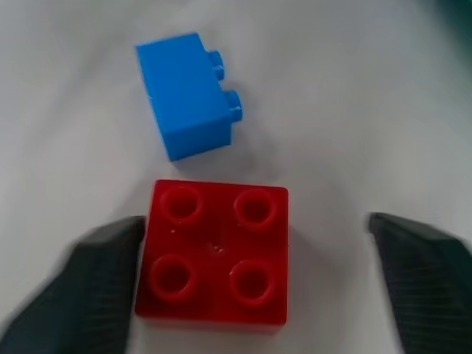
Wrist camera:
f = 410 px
Side to side, the width of the small blue studded plastic brick at (186, 94) is about 2.0 centimeters.
The depth of the small red studded plastic brick at (214, 255) is 9.1 centimeters.
The length of the small blue studded plastic brick at (186, 94) is about 3.4 centimeters.
The z-distance from the camera to the small blue studded plastic brick at (186, 94) is 11.2 centimeters.
